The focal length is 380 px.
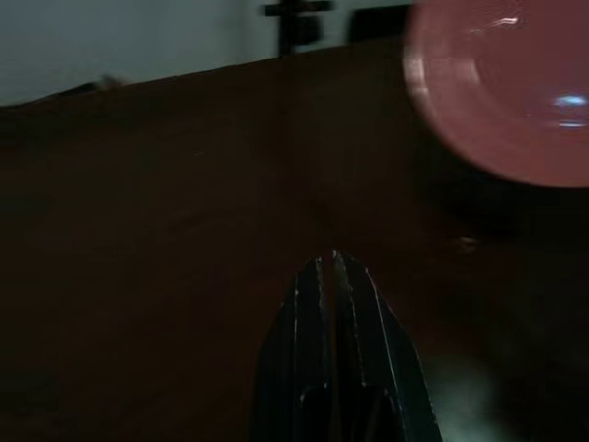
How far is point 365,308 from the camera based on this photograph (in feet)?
0.269

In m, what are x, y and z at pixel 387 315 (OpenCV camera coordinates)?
(0.019, 0.021, 0.081)

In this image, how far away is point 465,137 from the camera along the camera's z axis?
0.890ft

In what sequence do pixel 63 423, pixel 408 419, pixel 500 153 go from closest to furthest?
pixel 408 419 < pixel 63 423 < pixel 500 153

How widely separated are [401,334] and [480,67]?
271 millimetres

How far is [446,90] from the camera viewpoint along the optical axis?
0.283 meters

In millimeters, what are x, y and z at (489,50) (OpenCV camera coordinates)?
(141, -126, 278)

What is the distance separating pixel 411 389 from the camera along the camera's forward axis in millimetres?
67

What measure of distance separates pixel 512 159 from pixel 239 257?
0.202 m

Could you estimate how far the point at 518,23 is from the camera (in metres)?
0.269

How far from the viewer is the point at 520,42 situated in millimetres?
270

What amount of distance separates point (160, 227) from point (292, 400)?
24.1 cm

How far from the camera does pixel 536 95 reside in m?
0.268

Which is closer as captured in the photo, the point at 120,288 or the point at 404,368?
the point at 404,368

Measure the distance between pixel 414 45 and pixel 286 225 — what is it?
16.9 cm

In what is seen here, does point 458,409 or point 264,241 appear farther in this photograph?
point 264,241

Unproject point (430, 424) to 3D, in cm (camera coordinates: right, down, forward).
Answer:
(2.2, 3.4, 6.2)

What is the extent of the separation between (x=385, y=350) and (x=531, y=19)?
11.64 inches

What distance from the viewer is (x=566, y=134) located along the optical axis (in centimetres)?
25.8

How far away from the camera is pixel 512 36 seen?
10.69 inches

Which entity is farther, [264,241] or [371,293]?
[264,241]

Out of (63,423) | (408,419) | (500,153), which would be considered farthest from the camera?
(500,153)

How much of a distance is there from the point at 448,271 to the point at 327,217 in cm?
10.0
